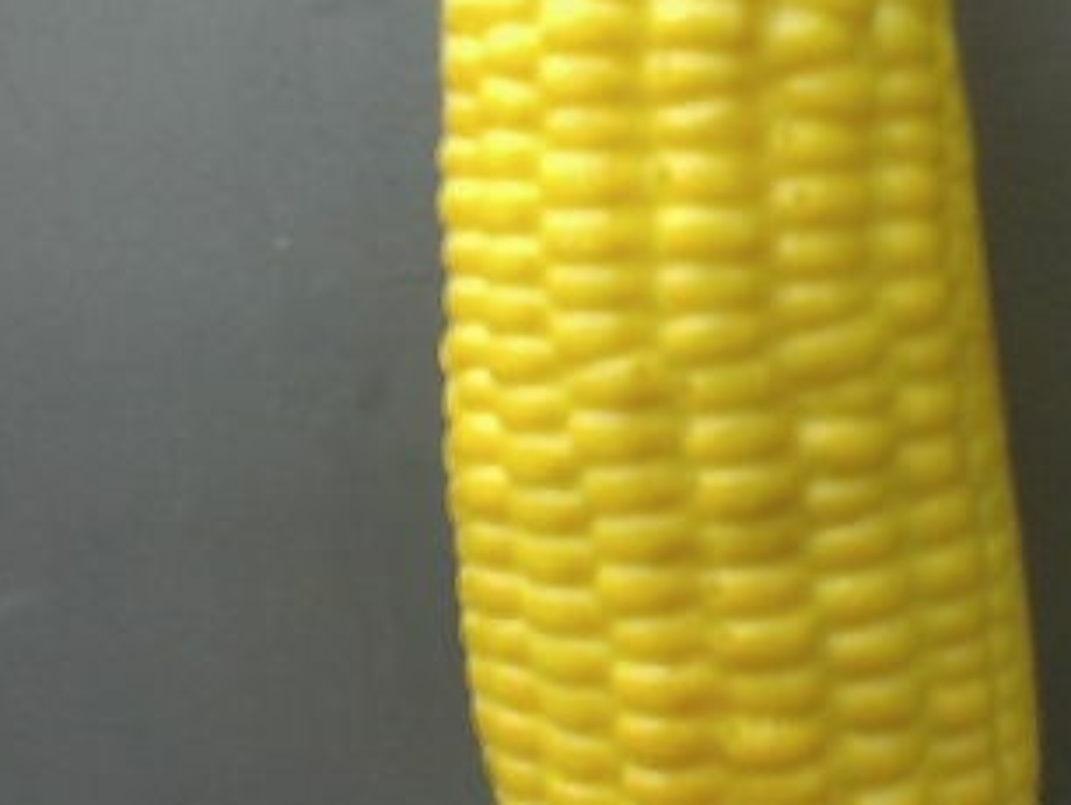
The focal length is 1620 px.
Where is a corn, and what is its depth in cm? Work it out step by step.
Pixel: (743, 596)
Edge pixels: (445, 352), (985, 303)
Span in pixels = √((985 - 445)² + (352 - 303)²) = 542 px
Physical span ≈ 4.3 cm
Distance = focal length · physical span / span in pixels = 1620 · 4.3 / 542 = 12.9 cm
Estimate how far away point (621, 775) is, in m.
0.127
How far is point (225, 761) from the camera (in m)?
0.199
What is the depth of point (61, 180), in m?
0.184
